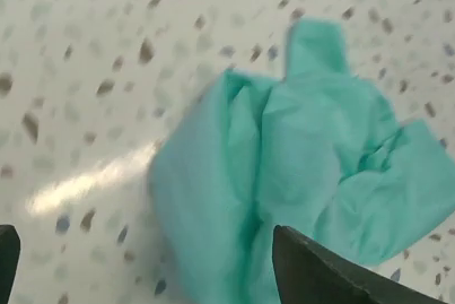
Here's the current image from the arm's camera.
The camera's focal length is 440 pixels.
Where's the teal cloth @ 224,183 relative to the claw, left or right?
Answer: Should be right.
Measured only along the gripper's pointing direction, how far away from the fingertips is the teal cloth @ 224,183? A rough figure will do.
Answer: The teal cloth @ 224,183: 15 centimeters.
